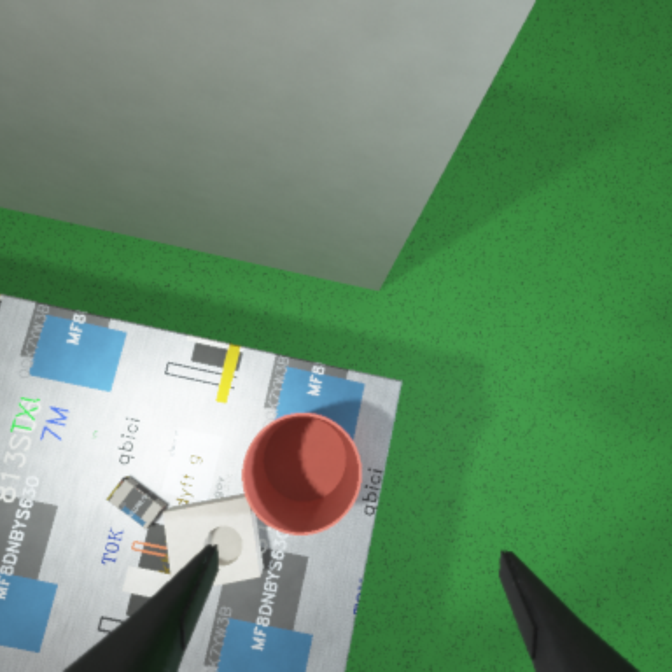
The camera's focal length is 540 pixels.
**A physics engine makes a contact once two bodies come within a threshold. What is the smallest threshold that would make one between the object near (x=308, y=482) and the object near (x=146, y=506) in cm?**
About 11.0 centimetres

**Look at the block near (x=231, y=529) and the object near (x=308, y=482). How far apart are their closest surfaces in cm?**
About 1.8 centimetres

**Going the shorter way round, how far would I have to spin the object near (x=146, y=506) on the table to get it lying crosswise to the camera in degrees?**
About 36 deg

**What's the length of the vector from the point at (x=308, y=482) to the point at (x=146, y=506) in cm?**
About 17.5 centimetres

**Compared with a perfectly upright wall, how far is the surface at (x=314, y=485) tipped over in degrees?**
About 90 deg

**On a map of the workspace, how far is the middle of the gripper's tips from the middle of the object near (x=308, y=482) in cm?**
About 2.9 centimetres

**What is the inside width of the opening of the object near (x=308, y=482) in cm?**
About 10.1 centimetres

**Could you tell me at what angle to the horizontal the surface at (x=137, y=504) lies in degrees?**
About 1 deg

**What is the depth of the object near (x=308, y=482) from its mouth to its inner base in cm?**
About 12.8 centimetres

